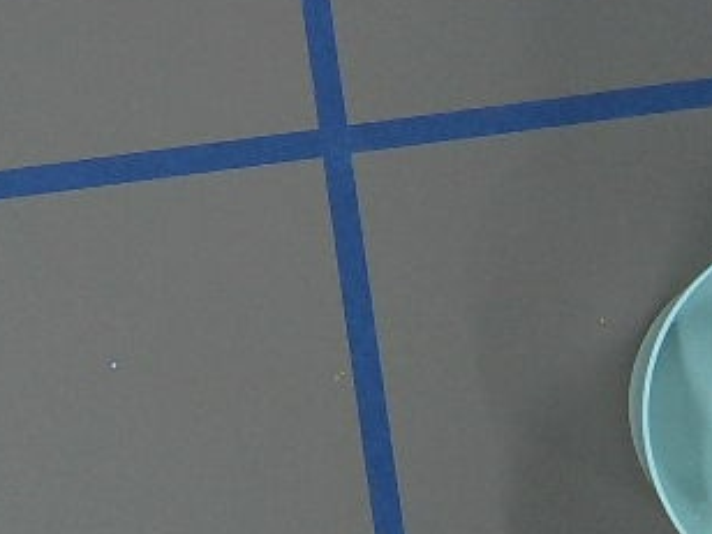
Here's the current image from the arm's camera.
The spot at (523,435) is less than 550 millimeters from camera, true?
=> Yes
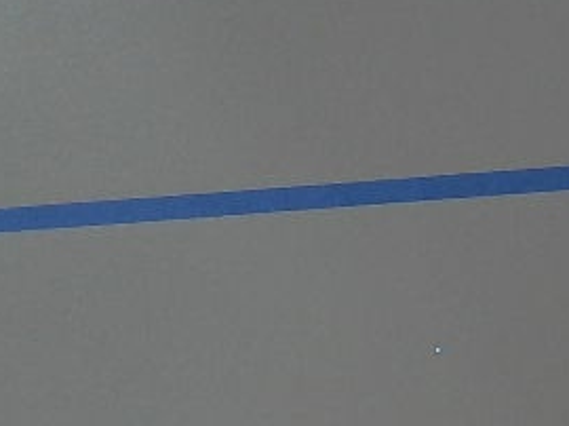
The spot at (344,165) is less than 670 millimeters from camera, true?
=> Yes
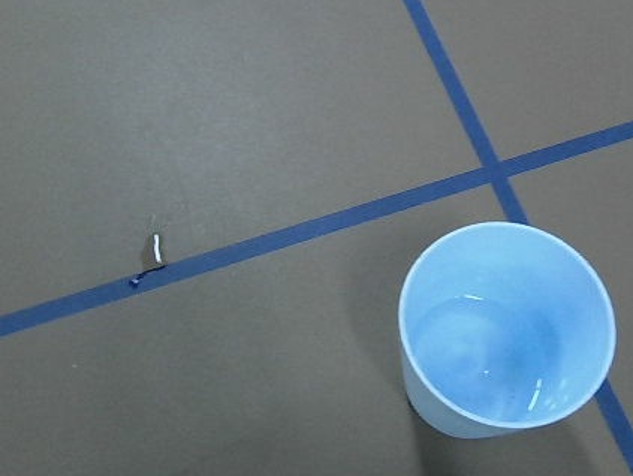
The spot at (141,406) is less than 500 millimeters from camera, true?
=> Yes
